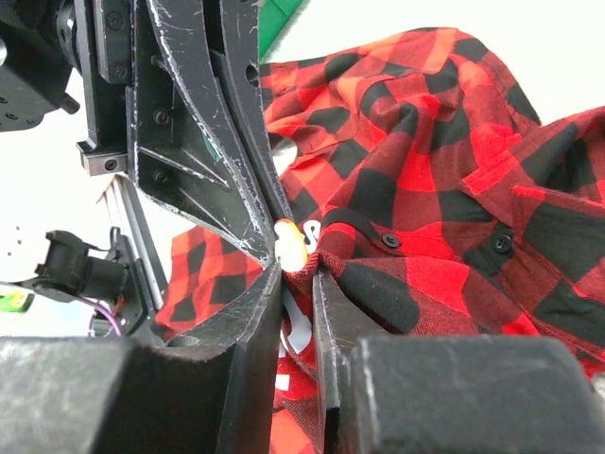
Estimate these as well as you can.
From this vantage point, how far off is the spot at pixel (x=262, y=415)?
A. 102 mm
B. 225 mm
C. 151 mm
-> A. 102 mm
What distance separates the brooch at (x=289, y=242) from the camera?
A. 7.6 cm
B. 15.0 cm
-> B. 15.0 cm
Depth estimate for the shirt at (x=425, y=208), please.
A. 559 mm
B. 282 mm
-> B. 282 mm
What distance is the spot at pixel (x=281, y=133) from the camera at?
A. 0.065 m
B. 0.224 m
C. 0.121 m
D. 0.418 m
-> D. 0.418 m
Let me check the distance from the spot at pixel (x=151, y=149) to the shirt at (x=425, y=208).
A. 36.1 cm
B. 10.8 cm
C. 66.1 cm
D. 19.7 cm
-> D. 19.7 cm
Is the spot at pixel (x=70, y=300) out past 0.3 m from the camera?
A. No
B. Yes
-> B. Yes
